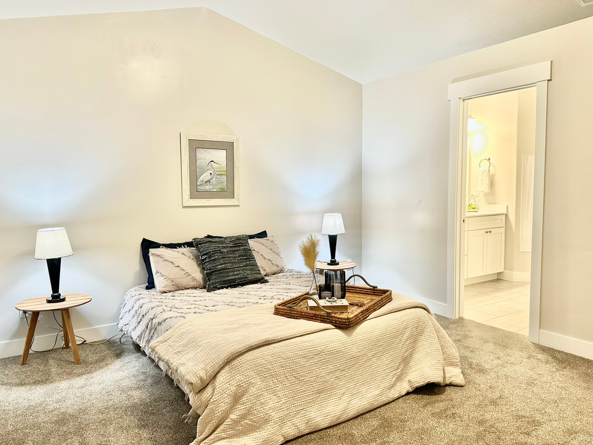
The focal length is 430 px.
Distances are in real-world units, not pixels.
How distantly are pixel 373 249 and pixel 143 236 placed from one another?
2492 mm

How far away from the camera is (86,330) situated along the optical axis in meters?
3.53

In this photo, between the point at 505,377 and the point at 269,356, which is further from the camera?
the point at 505,377

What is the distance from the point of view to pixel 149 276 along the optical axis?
3.56m

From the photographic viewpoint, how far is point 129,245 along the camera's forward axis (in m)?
3.68

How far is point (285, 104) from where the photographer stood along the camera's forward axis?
14.5ft

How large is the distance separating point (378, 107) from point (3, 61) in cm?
343

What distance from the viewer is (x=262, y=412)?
6.68 ft

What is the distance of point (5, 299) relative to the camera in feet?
10.6

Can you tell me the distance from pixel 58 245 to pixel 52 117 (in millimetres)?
1006

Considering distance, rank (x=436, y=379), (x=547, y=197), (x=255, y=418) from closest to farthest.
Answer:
(x=255, y=418), (x=436, y=379), (x=547, y=197)

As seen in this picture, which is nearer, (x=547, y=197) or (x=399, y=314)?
(x=399, y=314)

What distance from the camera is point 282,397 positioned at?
2102 mm

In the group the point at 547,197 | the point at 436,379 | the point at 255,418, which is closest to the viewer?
the point at 255,418

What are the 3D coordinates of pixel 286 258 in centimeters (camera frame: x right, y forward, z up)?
(-11, 451, -37)

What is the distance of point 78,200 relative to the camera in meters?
3.44

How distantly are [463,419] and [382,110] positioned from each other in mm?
3321

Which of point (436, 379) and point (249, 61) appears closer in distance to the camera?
point (436, 379)

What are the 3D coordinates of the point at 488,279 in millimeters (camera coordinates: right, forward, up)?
(2551, 5725, -760)

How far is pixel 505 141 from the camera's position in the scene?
561 cm

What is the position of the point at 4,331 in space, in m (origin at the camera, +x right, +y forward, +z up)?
(-2.18, 3.25, -0.81)

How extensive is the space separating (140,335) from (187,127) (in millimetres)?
1875

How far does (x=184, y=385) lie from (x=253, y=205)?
234cm
